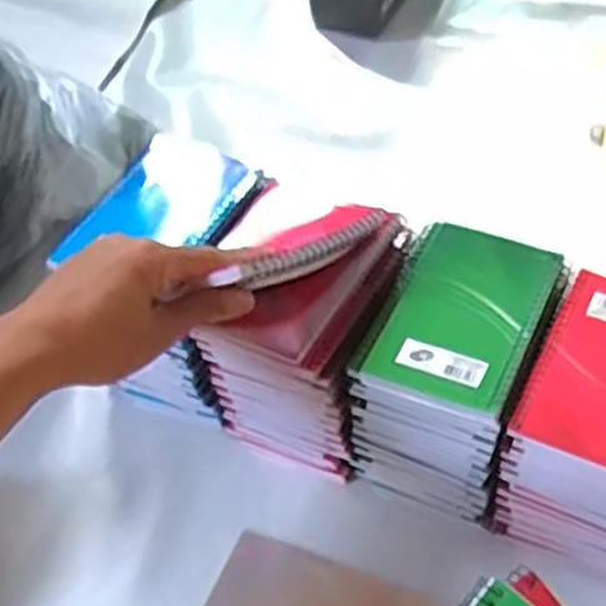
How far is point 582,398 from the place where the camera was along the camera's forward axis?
1.532ft

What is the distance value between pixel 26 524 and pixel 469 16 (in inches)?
26.40

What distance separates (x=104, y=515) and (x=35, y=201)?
0.256 meters

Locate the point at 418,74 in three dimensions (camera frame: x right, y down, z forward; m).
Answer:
(0.117, -0.227, 0.883)

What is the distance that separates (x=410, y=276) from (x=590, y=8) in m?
0.529

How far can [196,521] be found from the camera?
592mm

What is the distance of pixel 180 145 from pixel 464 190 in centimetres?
27.4

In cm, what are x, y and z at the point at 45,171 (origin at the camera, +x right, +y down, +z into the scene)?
(-19.9, -10.0, 70.0)

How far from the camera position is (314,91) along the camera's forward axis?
887mm

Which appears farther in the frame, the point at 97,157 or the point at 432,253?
the point at 97,157

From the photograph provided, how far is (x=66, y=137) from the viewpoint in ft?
2.401

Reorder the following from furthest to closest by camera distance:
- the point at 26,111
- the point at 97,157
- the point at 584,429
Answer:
the point at 97,157
the point at 26,111
the point at 584,429

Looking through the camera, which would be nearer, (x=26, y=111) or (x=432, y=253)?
(x=432, y=253)

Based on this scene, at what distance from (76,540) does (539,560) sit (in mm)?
315

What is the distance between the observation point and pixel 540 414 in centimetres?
46.0

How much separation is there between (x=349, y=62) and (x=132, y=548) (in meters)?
0.551

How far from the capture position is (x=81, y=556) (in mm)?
587

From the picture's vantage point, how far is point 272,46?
0.940 meters

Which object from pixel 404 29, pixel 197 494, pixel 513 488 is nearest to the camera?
pixel 513 488

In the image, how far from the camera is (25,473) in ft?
2.049

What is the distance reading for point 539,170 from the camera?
2.539 ft

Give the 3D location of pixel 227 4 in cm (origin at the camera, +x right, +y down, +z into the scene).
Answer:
(-8.0, -32.3, 98.9)
